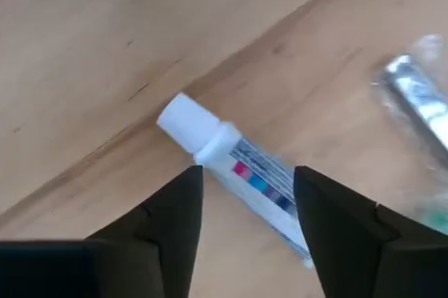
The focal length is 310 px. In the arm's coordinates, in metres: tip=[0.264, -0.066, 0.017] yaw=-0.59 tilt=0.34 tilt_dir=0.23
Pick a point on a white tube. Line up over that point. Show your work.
White tube: pixel (243, 169)
Spot straight below the gripper: (245, 177)
Gap right in the picture ~ -0.001 m
Gap up in the picture ~ 0.004 m
Picture right, in the arm's axes = (cos(yaw), sin(yaw)) = (cos(-0.59), sin(-0.59)) = (0.831, -0.556)
Picture up, in the arm's axes = (-sin(yaw), cos(yaw)) = (0.556, 0.831)
Move = gap right * picture right + gap up * picture up = -0.001 * (0.831, -0.556) + 0.004 * (0.556, 0.831) = (0.001, 0.004) m
Goal = tip + move = (0.264, -0.066) + (0.001, 0.004) = (0.265, -0.062) m
Length of the move = sqrt(0.001**2 + 0.004**2) = 0.004 m
Lined up before moving (within 0.02 m)? 0.004 < 0.02, so yes
